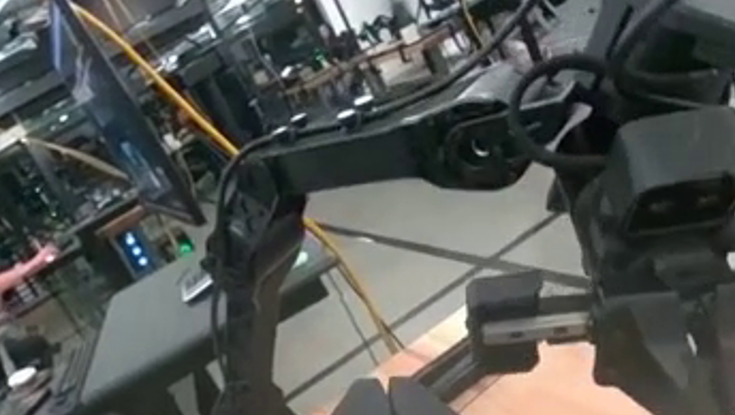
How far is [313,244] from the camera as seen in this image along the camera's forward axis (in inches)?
44.90

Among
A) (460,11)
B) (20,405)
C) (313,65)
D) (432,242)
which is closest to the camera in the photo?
(20,405)

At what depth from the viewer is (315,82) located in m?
5.483

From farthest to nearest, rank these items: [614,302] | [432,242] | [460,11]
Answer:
1. [460,11]
2. [432,242]
3. [614,302]

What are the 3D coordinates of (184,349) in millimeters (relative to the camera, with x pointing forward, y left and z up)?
(1035, 282, -219)

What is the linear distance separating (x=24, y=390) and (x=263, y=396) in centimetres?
98.8

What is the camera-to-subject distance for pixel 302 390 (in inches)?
114.68

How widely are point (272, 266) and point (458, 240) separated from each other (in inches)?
120.37

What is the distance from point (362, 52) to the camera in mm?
5261

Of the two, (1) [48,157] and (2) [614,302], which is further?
(1) [48,157]

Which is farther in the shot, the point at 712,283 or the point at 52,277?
the point at 52,277

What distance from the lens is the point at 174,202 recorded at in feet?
3.174

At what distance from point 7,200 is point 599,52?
5444mm

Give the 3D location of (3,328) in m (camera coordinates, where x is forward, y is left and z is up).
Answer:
(3.801, 2.103, -0.691)

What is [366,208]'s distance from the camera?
4.885 meters

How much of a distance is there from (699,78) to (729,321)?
0.113m

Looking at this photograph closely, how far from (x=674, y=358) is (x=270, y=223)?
33.6 centimetres

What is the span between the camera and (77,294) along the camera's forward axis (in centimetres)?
401.1

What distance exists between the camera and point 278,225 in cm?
56.5

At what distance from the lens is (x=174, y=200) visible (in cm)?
96.2

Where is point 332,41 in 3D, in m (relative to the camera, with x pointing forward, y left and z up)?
(5.417, 0.280, 1.243)

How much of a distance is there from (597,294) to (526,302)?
3.4cm

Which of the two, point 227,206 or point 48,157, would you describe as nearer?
point 227,206
